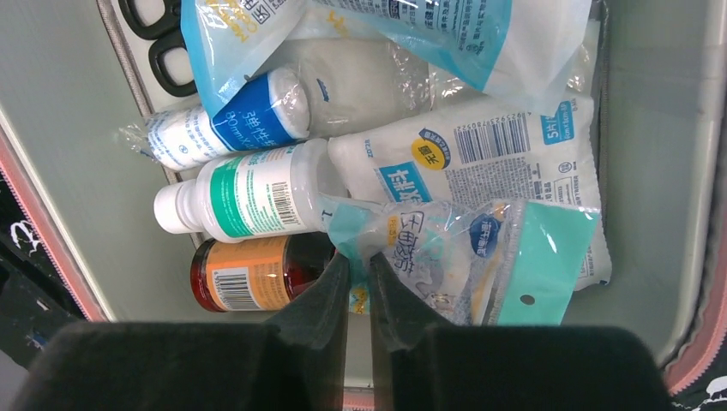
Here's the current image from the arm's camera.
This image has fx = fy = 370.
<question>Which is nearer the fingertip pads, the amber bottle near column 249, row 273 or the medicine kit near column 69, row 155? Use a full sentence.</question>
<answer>Of the amber bottle near column 249, row 273 and the medicine kit near column 69, row 155, the fingers are closer to the amber bottle.</answer>
